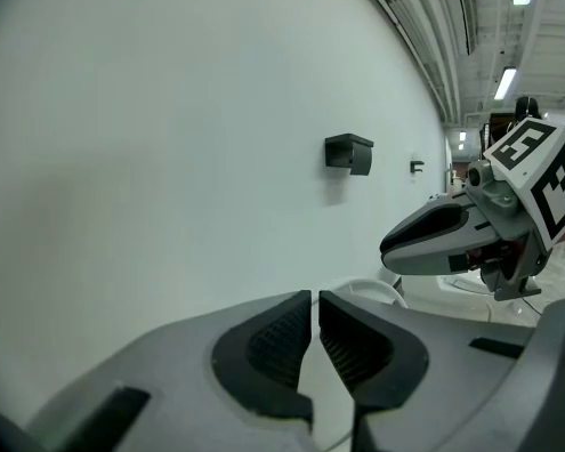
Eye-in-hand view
Query: distance from the black box seen at column 349, row 153 to the spot at pixel column 161, row 137? Tell me briefly.
Result: Roughly 50.1 centimeters.
Query: Checking: how far is the black box seen at column 349, row 153 from my camera right now? Answer in a sentence.
Result: The black box seen at column 349, row 153 sits about 48.6 centimeters away.
Query: the spot at pixel column 350, row 61 further than 40 centimeters from cam
(Y/N)
Result: Y.
Query: What is the distance between the spot at pixel column 379, row 69 and the spot at pixel column 369, row 96, measured point to point? Tell me briefly.
Result: Around 33.8 centimeters, point to point.
Query: Is the spot at pixel column 214, row 245 nearer to the camera than the spot at pixel column 433, row 169, or the other way round? Reply in plain English.
Result: The spot at pixel column 214, row 245, by the look of it.
Query: Which one is closer to the lens, the spot at pixel column 396, row 253 or the spot at pixel column 369, row 96, in this image? Tell me briefly.
Result: The spot at pixel column 396, row 253.
Query: How far from the camera would you say the spot at pixel column 379, row 69 is? Tell me briefly.
Result: Around 70.3 centimeters.
